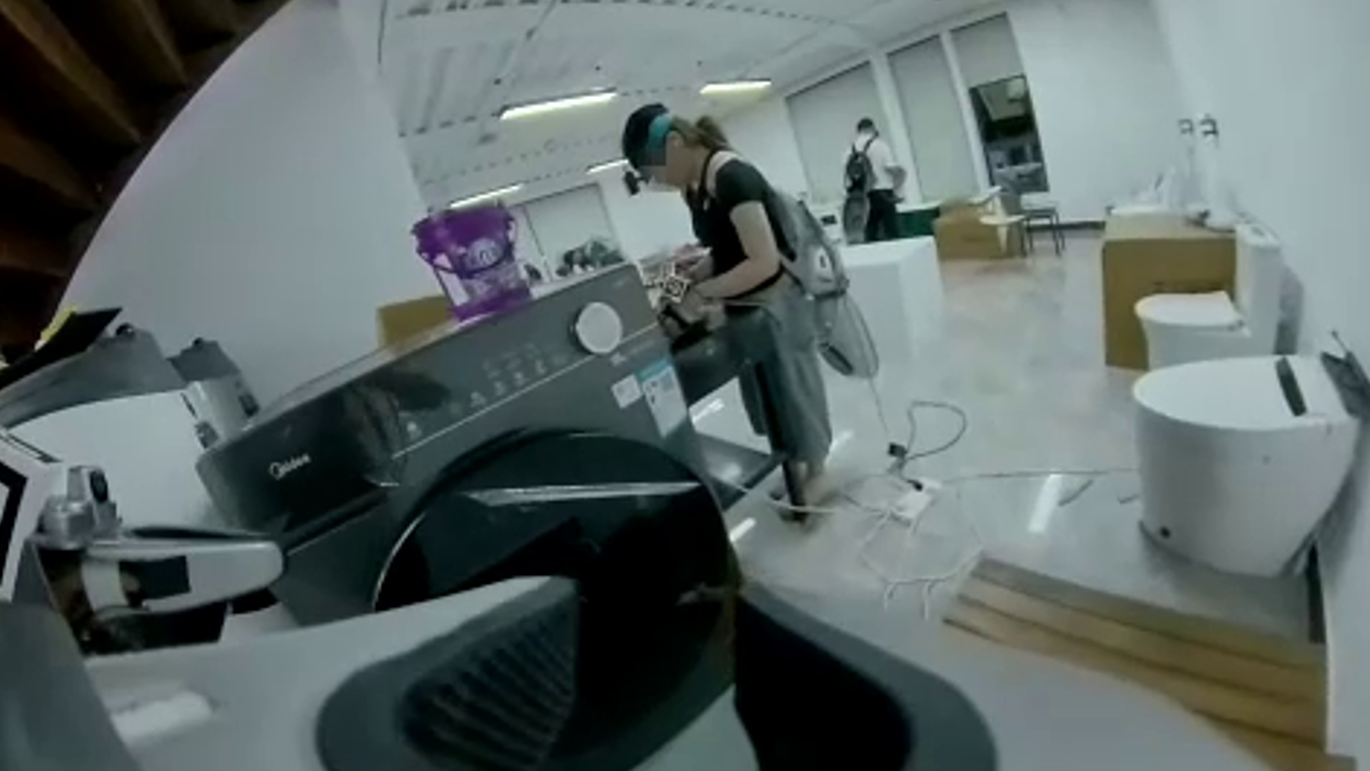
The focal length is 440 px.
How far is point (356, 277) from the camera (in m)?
1.557
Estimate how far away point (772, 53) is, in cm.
429.6
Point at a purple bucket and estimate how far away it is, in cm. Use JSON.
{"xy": [463, 242], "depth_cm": 63.5}
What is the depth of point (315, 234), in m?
1.453
